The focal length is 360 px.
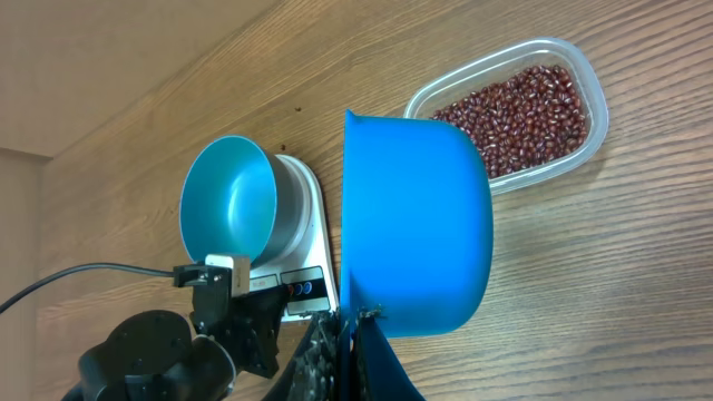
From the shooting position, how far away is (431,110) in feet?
1.191

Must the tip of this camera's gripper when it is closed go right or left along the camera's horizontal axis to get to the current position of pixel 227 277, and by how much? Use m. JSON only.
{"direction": "left", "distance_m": 0.119}

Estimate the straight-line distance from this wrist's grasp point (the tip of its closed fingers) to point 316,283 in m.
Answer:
0.357

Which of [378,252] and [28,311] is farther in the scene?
[28,311]

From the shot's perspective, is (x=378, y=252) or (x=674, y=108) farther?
(x=674, y=108)

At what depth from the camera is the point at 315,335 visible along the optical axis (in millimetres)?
76

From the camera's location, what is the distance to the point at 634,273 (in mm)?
302

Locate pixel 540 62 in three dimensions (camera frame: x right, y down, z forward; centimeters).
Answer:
(16.3, -11.8, 31.2)

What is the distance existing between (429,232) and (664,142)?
332mm

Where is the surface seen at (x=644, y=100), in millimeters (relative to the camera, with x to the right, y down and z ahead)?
(255, -86, 313)

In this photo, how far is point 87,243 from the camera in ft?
2.562

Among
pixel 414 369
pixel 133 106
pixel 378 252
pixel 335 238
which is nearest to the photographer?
pixel 378 252

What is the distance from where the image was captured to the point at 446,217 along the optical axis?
87 mm

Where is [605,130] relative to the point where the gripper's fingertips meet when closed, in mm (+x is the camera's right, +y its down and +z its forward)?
(189, -86, 174)

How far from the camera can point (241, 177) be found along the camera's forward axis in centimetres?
48.8

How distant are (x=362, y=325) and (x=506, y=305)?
1.032 feet

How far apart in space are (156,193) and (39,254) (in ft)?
1.632

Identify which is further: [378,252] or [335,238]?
[335,238]

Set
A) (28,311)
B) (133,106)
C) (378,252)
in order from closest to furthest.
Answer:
(378,252) → (133,106) → (28,311)

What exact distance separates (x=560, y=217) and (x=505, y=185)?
0.247ft

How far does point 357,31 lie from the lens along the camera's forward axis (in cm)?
48.1

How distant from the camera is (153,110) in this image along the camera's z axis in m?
0.711

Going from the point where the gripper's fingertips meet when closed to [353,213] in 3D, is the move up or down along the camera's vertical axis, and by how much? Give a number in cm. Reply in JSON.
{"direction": "up", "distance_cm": 3.1}

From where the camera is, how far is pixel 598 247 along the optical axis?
1.039 ft

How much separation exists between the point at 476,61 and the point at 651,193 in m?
0.185

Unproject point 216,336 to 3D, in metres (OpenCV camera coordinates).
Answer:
(-0.132, 0.133, 0.347)

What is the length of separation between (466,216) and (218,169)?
1.434 feet
